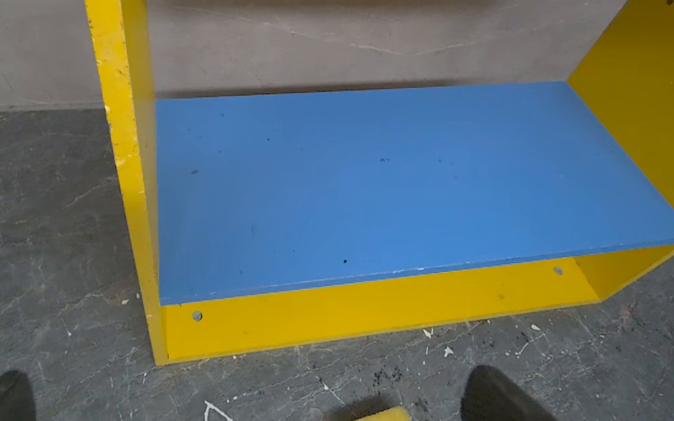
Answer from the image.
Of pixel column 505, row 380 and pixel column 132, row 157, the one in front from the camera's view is pixel column 505, row 380.
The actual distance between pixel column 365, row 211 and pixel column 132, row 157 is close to twenty-five centimetres.
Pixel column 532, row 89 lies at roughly fifty-seven centimetres from the camera.
